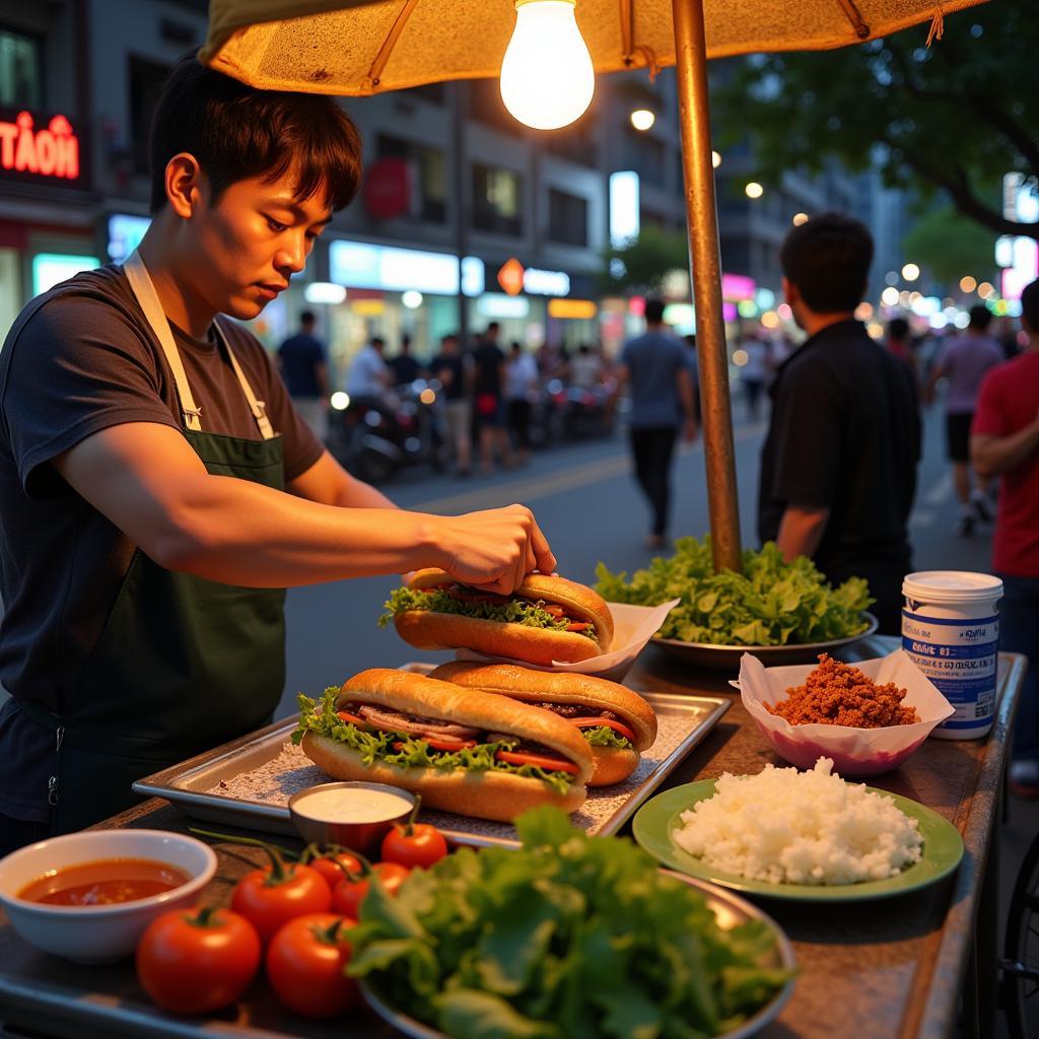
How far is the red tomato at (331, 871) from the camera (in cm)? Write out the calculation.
Edges: (321, 875), (354, 854)
Actual size: about 5.4 cm
Size in the image = sqrt((354 - 321)^2 + (875 - 854)^2) = 39 px
Focal length: about 1170 px
Depth = focal length * actual size / size in the image = 1170 * 5.4 / 39 = 162.0 cm
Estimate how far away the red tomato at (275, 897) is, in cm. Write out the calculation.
Edges: (242, 915), (322, 876)
Actual size: about 11.4 cm
Size in the image = sqrt((322 - 242)^2 + (915 - 876)^2) = 89 px
Depth = focal length * actual size / size in the image = 1170 * 11.4 / 89 = 149.9 cm
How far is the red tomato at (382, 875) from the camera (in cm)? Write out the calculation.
Edges: (335, 912), (403, 866)
Actual size: about 10.5 cm
Size in the image = sqrt((403 - 335)^2 + (912 - 866)^2) = 82 px
Depth = focal length * actual size / size in the image = 1170 * 10.5 / 82 = 149.8 cm
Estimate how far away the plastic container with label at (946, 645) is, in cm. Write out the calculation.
Edges: (954, 571), (954, 740)
Actual size: about 35.1 cm
Size in the image = 740 - 571 = 169 px
Depth = focal length * actual size / size in the image = 1170 * 35.1 / 169 = 243.0 cm
